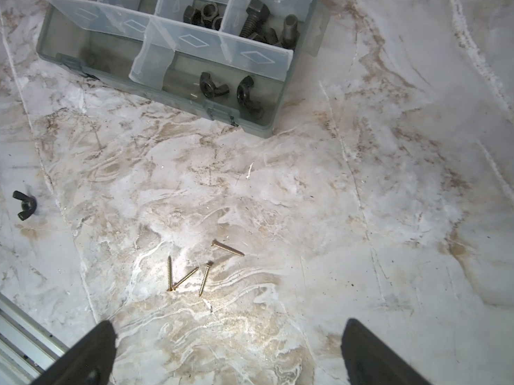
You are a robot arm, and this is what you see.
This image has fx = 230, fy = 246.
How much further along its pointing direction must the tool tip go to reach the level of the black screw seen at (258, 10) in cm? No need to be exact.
24
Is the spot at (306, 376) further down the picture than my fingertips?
yes
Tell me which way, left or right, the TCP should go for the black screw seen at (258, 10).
right
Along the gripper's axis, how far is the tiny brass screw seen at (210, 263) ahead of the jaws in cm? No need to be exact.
15
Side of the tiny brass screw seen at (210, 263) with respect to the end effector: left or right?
left
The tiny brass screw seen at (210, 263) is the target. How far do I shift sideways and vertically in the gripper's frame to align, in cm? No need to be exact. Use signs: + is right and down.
-2, 10
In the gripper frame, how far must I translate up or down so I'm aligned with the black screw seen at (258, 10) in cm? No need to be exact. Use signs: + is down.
-14
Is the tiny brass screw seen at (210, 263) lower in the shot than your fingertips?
no
